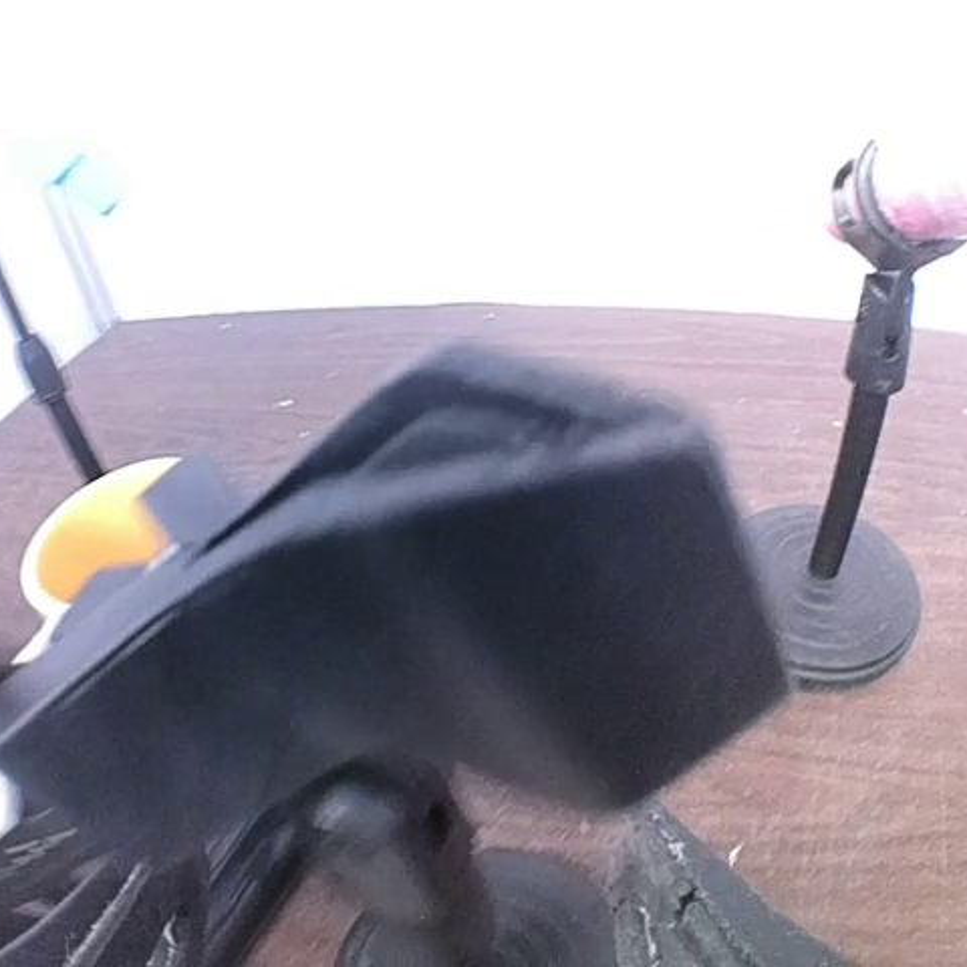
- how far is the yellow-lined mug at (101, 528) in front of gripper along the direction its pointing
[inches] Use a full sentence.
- The forward offset of the yellow-lined mug at (101, 528) from the gripper's fingertips along the gripper's axis is 7.4in.
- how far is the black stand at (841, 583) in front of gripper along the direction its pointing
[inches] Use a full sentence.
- For the fingertips to be even with the black stand at (841, 583), the arm must advance 6.6in.
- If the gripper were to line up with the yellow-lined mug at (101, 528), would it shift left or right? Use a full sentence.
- In the photo, the yellow-lined mug at (101, 528) is found to the left of the gripper.
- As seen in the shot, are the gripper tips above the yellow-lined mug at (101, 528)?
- No.
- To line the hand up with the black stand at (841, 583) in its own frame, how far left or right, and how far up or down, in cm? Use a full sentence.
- The alignment correction needed for the black stand at (841, 583) in the end effector's frame is 20.6cm right and 6.7cm down.
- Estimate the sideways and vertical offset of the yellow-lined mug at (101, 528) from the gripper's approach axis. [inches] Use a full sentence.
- The alignment correction needed for the yellow-lined mug at (101, 528) in the tool frame is 5.3in left and 1.9in down.
